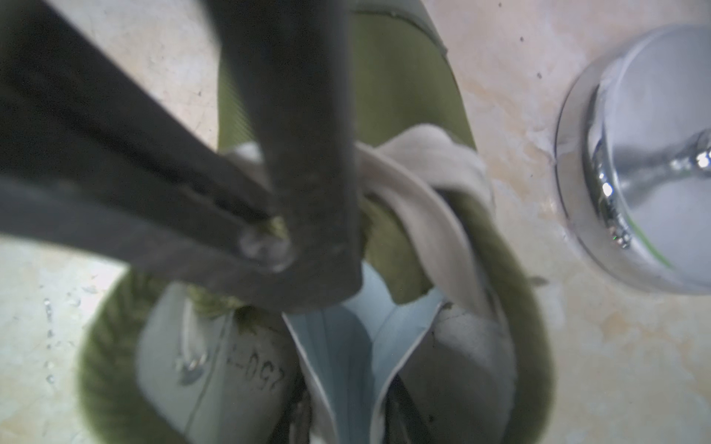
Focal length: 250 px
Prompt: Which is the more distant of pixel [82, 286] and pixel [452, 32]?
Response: Pixel [452, 32] is further away.

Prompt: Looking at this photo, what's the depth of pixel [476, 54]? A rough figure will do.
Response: Close to 14 centimetres.

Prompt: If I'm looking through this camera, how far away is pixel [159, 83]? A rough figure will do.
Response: It's 12 centimetres away.

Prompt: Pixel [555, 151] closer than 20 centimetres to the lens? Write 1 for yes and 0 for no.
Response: 1

